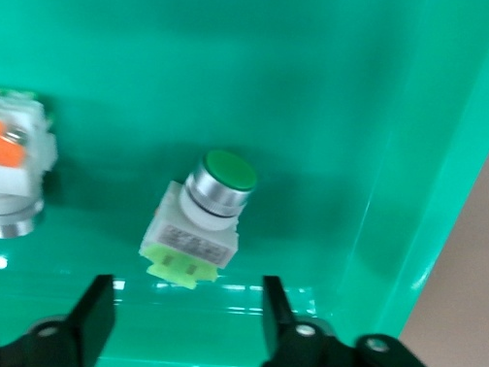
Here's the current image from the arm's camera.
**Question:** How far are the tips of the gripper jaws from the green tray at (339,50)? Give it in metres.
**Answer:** 0.119 m

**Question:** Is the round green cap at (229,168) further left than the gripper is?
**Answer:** nope

